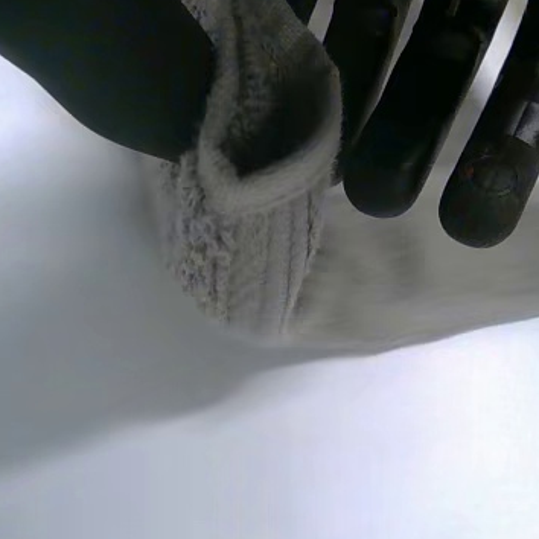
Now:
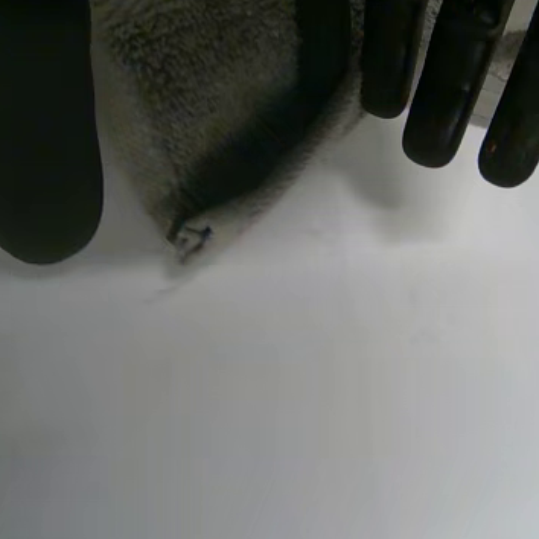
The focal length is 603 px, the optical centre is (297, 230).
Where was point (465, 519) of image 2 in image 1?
out of view
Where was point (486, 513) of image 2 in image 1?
out of view
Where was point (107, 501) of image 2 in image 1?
out of view
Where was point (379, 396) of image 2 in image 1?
out of view
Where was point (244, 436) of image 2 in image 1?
out of view
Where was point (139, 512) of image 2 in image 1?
out of view
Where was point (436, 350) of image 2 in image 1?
out of view
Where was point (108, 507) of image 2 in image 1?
out of view
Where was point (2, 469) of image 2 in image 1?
out of view
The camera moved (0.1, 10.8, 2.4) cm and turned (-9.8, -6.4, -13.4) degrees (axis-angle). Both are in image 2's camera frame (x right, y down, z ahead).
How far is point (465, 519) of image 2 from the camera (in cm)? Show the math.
In image 1: out of view, so can't triangulate
Estimated depth ≈ 34.8 cm
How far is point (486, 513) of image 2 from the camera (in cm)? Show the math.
In image 1: out of view, so can't triangulate
Estimated depth ≈ 35.5 cm
